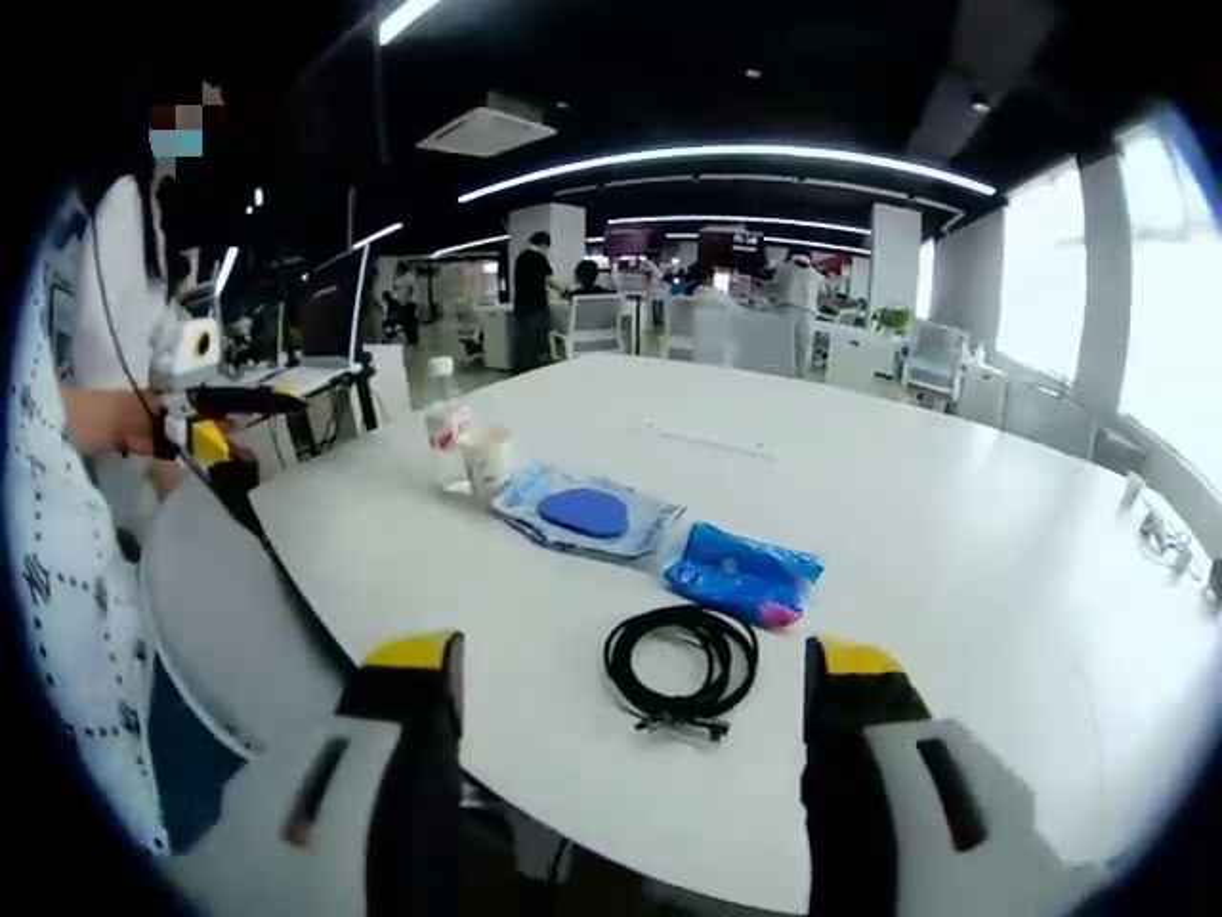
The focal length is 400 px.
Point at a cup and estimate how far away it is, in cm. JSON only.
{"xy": [485, 447], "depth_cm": 44.4}
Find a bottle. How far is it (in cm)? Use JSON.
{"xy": [447, 415], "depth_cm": 46.1}
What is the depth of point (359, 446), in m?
0.65
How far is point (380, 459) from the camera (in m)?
0.60
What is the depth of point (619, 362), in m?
1.25
